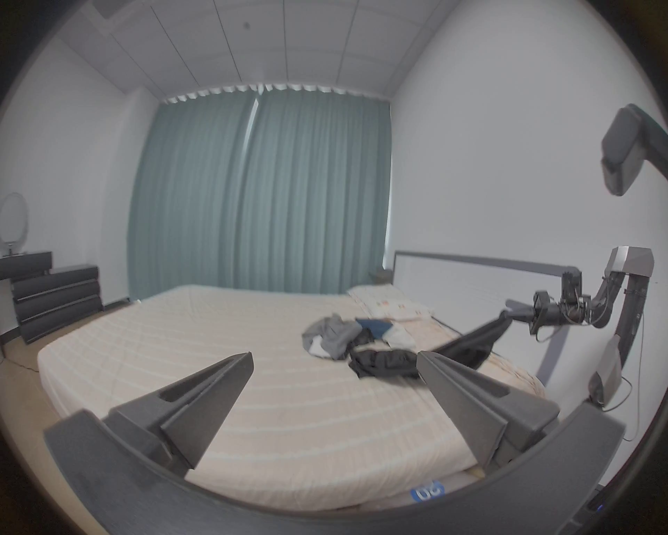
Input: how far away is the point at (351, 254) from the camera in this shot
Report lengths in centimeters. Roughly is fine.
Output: 200 centimeters, roughly.
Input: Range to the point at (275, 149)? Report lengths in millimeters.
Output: It's roughly 1738 millimeters from the lens.
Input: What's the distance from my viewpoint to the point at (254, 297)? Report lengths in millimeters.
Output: About 1384 millimeters from the camera.
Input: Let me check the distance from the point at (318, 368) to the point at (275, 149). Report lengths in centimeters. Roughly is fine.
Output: roughly 210 centimeters
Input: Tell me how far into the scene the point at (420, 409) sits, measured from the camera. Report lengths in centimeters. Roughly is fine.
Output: Looks like 40 centimeters.
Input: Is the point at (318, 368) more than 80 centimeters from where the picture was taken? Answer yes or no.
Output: no
